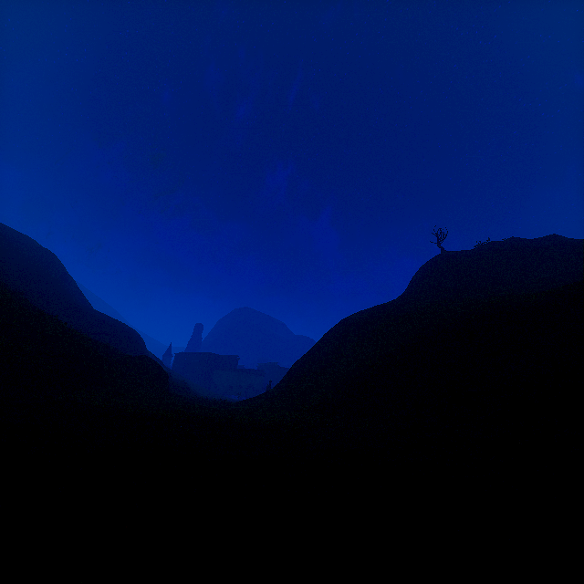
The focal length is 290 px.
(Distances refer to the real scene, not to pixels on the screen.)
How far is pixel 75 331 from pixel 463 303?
28.0 meters

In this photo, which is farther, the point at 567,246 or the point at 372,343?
the point at 567,246

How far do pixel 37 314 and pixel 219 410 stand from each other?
563 inches

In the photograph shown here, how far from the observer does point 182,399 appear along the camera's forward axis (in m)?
26.1

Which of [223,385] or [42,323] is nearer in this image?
[42,323]

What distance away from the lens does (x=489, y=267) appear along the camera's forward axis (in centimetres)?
3088

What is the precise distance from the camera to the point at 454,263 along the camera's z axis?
3406 centimetres

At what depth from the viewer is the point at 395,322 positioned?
23.0 meters

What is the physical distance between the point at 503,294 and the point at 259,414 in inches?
804

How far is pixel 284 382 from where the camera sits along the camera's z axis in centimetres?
2778

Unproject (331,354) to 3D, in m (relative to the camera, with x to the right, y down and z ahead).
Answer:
(3.58, 5.63, 26.31)

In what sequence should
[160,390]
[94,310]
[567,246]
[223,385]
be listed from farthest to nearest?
1. [223,385]
2. [94,310]
3. [567,246]
4. [160,390]

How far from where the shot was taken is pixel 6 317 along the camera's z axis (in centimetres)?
1623

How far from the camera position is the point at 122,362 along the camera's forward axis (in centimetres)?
2420

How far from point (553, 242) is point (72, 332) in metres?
46.4

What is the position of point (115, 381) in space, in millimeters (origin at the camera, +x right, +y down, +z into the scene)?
(-11206, 5704, 18531)

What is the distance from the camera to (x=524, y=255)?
3131 cm

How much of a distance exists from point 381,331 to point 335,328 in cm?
885

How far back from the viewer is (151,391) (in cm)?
2220

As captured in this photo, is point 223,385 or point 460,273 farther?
point 223,385

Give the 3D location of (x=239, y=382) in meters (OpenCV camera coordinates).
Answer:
(-13.73, 23.77, 76.44)

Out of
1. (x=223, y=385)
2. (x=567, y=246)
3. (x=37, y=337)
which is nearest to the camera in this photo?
(x=37, y=337)

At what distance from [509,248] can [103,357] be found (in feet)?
132
